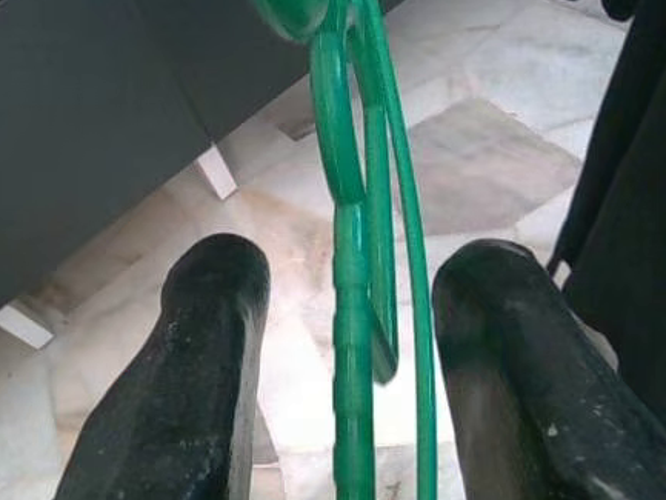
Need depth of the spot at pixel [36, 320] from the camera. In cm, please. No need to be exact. 96 cm
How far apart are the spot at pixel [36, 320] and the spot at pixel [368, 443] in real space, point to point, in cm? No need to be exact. 101 cm
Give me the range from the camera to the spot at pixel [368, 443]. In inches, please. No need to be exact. 3 in
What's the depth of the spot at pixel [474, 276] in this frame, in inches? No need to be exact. 3 in
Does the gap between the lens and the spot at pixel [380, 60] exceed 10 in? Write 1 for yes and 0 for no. 0
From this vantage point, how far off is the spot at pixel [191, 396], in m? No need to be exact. 0.06 m
